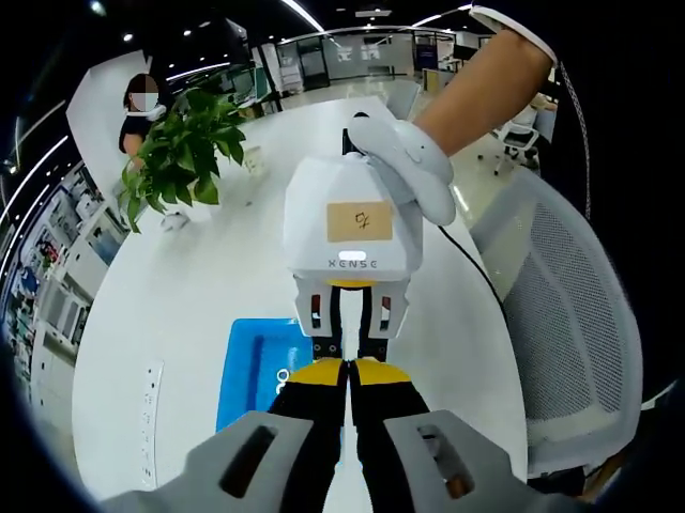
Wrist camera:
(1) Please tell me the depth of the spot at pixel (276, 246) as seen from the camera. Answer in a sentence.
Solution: The camera is 41.9 centimeters from the spot at pixel (276, 246).
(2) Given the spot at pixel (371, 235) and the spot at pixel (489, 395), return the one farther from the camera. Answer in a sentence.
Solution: The spot at pixel (489, 395) is more distant.
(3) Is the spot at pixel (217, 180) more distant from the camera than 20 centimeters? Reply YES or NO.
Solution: YES
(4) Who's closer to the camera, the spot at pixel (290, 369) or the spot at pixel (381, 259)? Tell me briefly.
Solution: the spot at pixel (381, 259)
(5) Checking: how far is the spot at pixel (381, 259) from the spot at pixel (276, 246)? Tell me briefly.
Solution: Approximately 36.2 centimeters.
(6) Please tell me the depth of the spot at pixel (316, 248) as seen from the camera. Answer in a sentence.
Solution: I'd estimate 9.0 centimeters.
